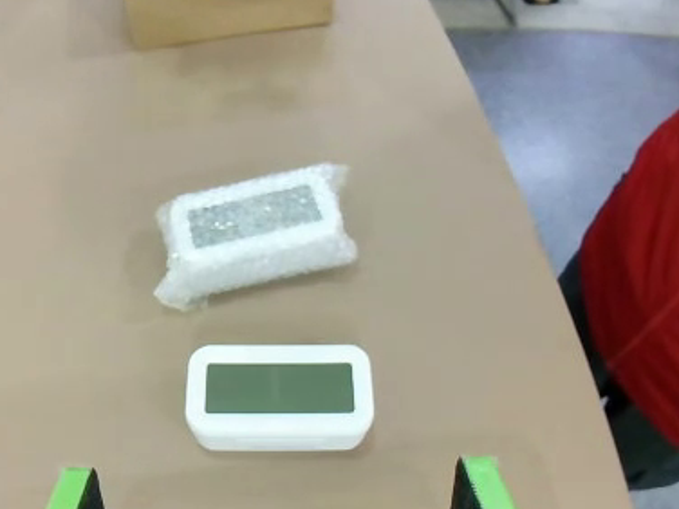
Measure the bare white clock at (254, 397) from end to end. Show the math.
True size ≈ 13.5 cm
Opposite edges: (186, 397), (372, 397)
Size in pixels = 372 − 186 = 186 px
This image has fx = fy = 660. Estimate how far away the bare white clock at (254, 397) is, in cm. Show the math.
Distance = focal length × true size / size in pixels = 660 × 13.5 / 186 = 47.9 cm
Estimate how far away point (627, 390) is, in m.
0.67
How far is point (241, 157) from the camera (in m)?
0.65
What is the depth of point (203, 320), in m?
0.56
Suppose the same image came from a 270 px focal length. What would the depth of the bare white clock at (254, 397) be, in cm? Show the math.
Distance = focal length × true size / size in pixels = 270 × 13.5 / 186 = 19.6 cm
